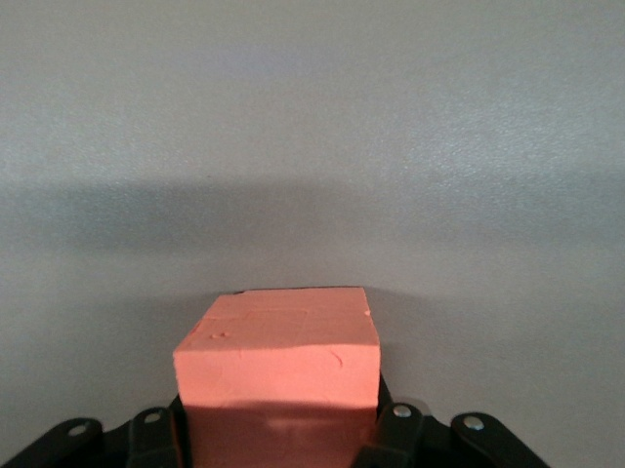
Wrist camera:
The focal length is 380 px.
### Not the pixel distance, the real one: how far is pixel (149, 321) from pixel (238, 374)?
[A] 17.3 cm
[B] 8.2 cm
[B] 8.2 cm

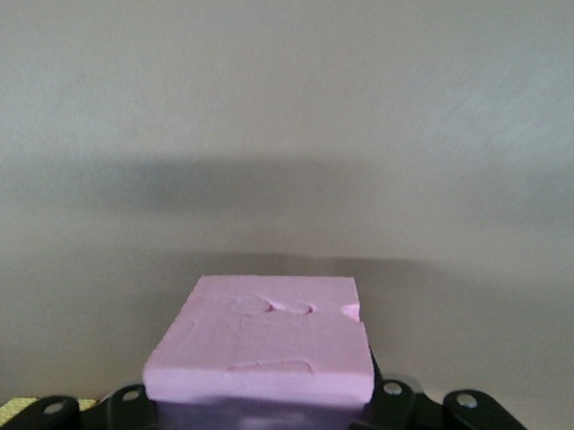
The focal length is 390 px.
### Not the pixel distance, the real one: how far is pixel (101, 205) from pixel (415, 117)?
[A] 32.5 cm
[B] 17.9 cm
[B] 17.9 cm

